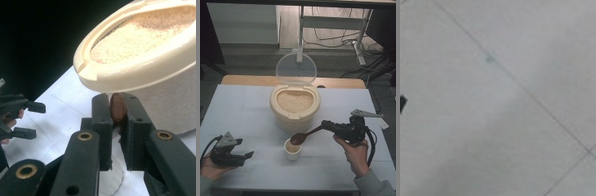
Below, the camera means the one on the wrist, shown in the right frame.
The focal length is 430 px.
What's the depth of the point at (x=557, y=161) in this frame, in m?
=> 0.147 m
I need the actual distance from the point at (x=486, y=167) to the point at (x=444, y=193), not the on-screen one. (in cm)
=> 1.6 cm
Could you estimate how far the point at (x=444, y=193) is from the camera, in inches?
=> 5.6 in
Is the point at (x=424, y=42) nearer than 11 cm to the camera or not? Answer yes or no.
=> No
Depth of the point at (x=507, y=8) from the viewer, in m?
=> 0.174 m
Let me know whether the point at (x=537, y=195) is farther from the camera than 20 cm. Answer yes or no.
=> No
